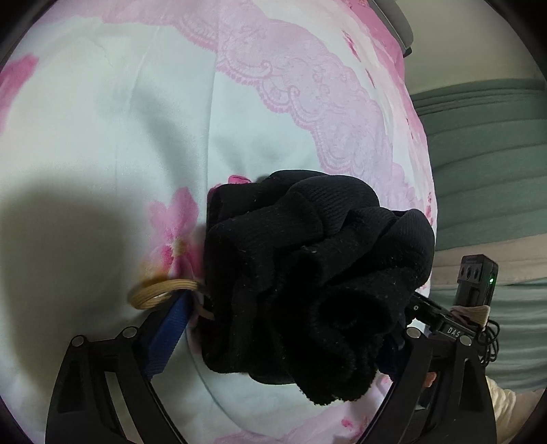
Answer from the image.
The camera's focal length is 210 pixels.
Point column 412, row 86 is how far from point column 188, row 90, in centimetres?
242.5 cm

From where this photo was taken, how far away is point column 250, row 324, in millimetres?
76 mm

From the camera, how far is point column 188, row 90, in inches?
3.0 in

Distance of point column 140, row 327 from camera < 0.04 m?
nope

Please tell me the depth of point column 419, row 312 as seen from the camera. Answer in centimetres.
15.6 cm

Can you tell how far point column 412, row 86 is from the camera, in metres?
1.385 m

